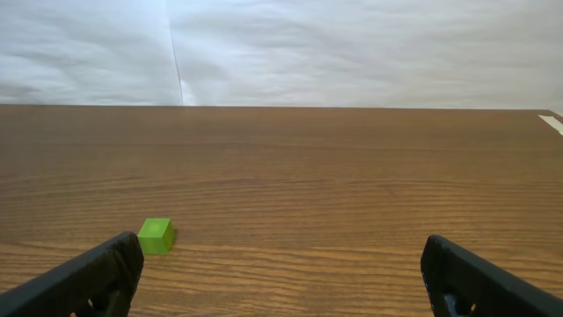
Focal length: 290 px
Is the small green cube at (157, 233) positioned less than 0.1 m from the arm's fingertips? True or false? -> false
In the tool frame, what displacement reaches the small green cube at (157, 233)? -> left: 0.127 m, down: 0.128 m, forward: 0.145 m
